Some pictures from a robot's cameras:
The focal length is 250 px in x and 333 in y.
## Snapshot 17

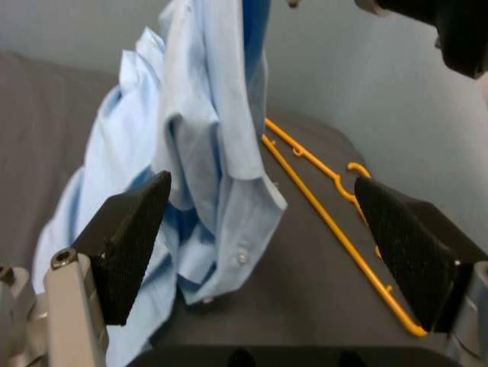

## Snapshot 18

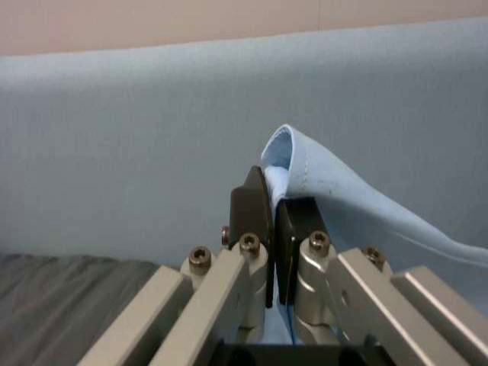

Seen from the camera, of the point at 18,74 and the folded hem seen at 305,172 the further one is the point at 18,74.
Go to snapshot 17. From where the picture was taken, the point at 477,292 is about 7 cm away.
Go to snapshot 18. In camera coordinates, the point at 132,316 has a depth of 6 cm.
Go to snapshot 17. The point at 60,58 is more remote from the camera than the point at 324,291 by 17 cm.
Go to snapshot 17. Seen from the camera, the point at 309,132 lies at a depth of 63 cm.
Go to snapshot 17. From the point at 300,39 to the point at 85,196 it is 55 cm.
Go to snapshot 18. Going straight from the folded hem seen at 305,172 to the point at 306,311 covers 4 cm.
